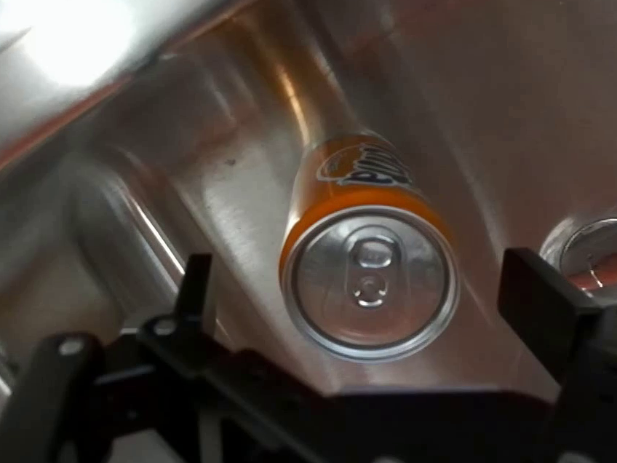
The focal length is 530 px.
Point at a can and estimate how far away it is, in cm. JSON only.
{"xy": [367, 261], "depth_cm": 16.2}
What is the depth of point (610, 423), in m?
0.077
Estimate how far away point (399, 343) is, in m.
0.167
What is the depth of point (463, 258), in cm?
27.1
